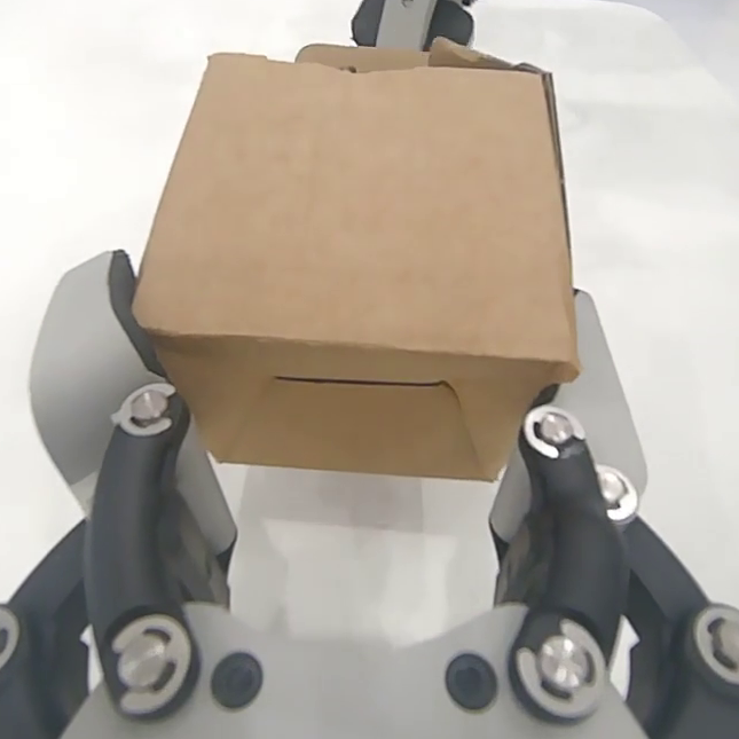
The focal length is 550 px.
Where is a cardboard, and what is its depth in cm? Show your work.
Location: (356, 283)
Opposite edges: (140, 272), (568, 257)
Size in the image = √((568 - 140)² + (272 - 257)²) = 428 px
Physical size ≈ 8.0 cm
Distance = focal length · physical size / size in the image = 550 · 8.0 / 428 = 10.3 cm
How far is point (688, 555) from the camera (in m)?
0.184
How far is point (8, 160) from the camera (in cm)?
30.1
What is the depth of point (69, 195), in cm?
28.6
